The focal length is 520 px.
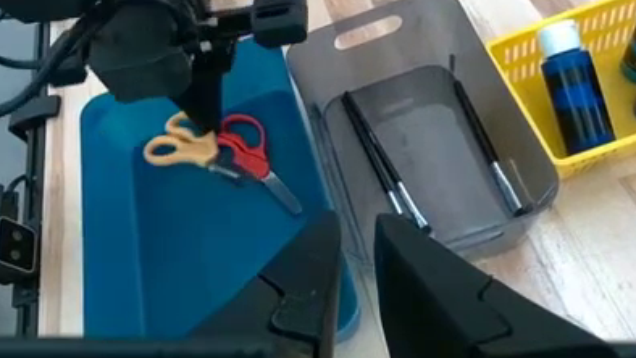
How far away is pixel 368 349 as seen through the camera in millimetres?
375

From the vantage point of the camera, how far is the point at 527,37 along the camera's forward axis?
0.392 metres

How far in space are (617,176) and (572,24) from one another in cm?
11.6

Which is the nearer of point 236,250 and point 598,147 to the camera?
point 598,147

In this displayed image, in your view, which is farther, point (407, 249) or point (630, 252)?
point (630, 252)

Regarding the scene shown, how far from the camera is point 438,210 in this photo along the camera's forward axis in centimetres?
40.6

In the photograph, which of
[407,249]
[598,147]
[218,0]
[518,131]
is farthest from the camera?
[218,0]

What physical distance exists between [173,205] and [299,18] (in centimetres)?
22.4

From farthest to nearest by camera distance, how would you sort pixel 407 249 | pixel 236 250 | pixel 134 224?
pixel 134 224 > pixel 236 250 > pixel 407 249

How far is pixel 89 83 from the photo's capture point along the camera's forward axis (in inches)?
21.96

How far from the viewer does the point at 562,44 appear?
371 mm

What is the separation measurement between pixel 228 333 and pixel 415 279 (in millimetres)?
30

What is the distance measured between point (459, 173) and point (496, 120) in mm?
50

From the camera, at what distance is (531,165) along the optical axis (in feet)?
1.189

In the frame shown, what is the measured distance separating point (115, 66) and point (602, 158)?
12.74 inches

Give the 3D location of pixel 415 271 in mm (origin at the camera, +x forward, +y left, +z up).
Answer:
(78, -14, -13)

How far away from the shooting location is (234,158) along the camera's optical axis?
465 mm

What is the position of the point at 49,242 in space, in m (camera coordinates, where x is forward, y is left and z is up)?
(0.479, 0.246, -0.058)

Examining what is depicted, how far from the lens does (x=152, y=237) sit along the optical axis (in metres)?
0.458

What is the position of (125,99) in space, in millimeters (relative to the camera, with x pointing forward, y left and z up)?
(311, 116, 48)

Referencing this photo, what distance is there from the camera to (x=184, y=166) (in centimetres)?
48.3

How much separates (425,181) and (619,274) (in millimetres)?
146

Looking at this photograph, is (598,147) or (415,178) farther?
(415,178)
